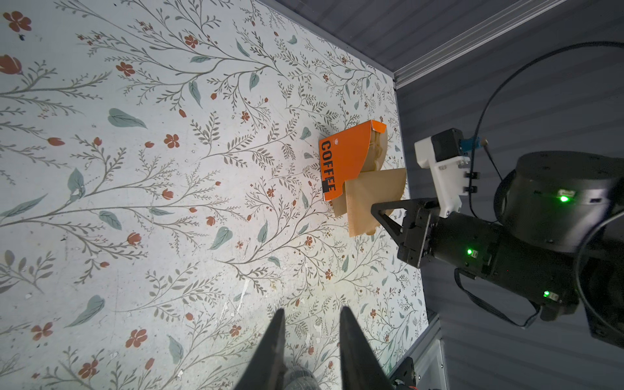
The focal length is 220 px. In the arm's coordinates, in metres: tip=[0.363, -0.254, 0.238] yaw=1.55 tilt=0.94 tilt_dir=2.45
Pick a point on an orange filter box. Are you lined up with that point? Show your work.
Orange filter box: pixel (345, 153)
Where the gripper would land if it went straight down: (185, 275)
Gap right in the image ≈ 0.210 m
Gap up in the image ≈ 0.176 m
Image right, in the arm's axes = (cos(yaw), sin(yaw)) = (cos(1.55), sin(1.55)) = (0.021, 1.000)
Image up, in the arm's axes = (-sin(yaw), cos(yaw)) = (-1.000, 0.021)
Move = gap right · image right + gap up · image up = 0.210 · (0.021, 1.000) + 0.176 · (-1.000, 0.021) = (-0.172, 0.214) m
Target = tip + move = (0.363, -0.254) + (-0.172, 0.214) = (0.191, -0.040) m
Length of the move = √((-0.172)² + 0.214²) = 0.275 m
Lined up (within 0.02 m)? 0.275 ≥ 0.02, so no
